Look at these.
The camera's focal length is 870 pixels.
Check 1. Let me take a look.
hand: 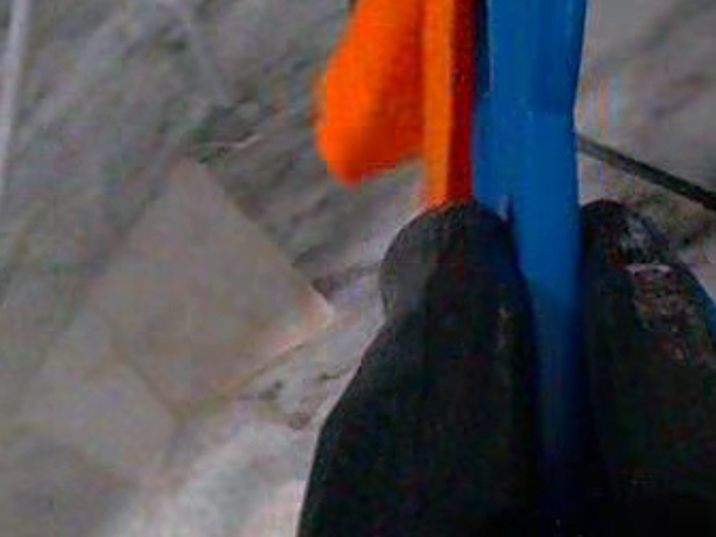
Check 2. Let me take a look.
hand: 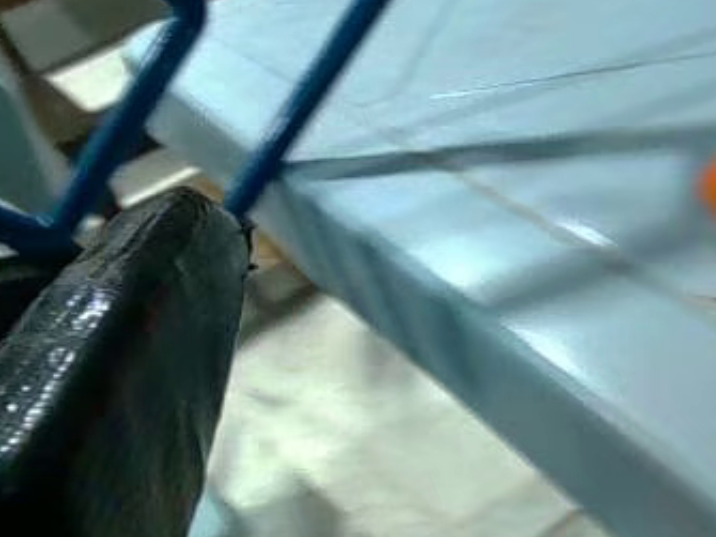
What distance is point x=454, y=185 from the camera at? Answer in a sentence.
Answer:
The distance between the lens and point x=454, y=185 is 22.9 cm.
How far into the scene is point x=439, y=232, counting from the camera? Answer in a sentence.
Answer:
In camera coordinates, point x=439, y=232 has a depth of 21.5 cm.
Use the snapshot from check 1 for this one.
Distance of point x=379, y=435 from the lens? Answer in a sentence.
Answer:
Seen from the camera, point x=379, y=435 lies at a depth of 6.3 cm.
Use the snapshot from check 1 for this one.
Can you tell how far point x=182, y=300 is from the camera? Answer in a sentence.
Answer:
Point x=182, y=300 has a depth from the camera of 100.5 cm.
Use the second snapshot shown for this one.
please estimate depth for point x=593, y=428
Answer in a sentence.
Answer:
In camera coordinates, point x=593, y=428 has a depth of 16.0 cm.
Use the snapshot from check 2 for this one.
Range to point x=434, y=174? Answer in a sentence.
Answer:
The range from the camera to point x=434, y=174 is 23.5 cm.
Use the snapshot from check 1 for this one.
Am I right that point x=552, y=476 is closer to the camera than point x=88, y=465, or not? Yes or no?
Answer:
Yes
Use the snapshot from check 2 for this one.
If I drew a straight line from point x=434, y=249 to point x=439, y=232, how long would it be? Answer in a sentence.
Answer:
Point x=434, y=249 and point x=439, y=232 are 0.7 cm apart.
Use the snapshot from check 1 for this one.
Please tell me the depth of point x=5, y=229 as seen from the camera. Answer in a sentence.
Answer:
The distance between the camera and point x=5, y=229 comes out to 107.7 cm.
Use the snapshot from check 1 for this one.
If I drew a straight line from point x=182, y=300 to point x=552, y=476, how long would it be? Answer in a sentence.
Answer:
The direct distance between point x=182, y=300 and point x=552, y=476 works out to 95.8 cm.
